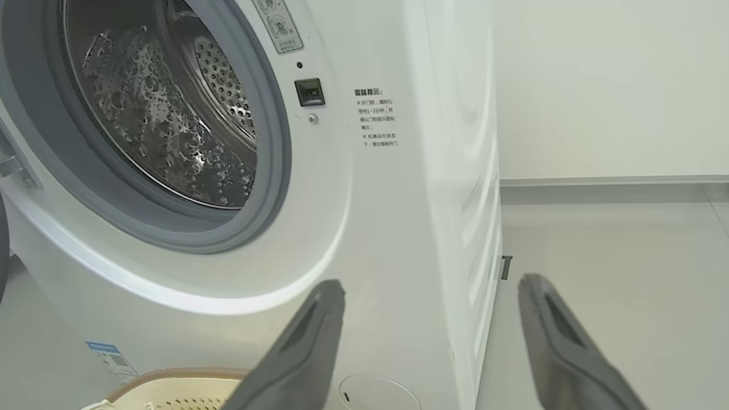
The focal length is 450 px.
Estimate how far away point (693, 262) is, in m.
0.816
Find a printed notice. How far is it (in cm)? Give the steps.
Position in the image: (376, 106)
Opposite edges: (372, 88), (381, 148)
Size in pixels = sqrt((381 - 372)^2 + (148 - 88)^2) = 61 px
Real size ≈ 4.6 cm
Depth = focal length * real size / size in pixels = 450 * 4.6 / 61 = 33.9 cm
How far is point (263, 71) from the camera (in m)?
0.358
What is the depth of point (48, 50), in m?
0.449
